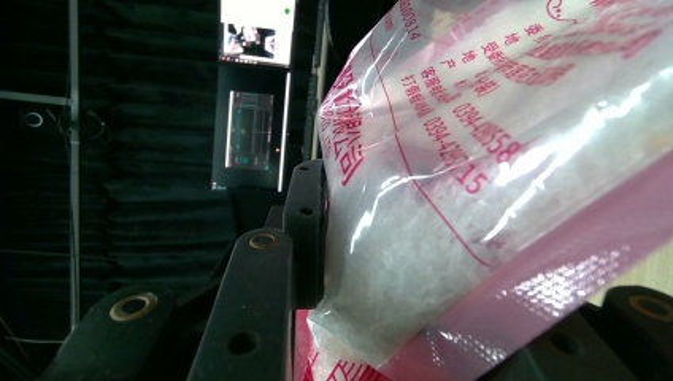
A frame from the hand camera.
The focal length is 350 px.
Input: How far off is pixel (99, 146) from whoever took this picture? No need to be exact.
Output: 210 cm
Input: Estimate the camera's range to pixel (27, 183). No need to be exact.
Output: 209 cm
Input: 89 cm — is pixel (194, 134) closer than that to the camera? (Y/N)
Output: N
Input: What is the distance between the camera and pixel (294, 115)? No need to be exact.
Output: 187 cm
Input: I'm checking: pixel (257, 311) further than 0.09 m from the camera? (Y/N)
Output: N
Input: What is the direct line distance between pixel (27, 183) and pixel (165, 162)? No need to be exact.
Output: 84 cm
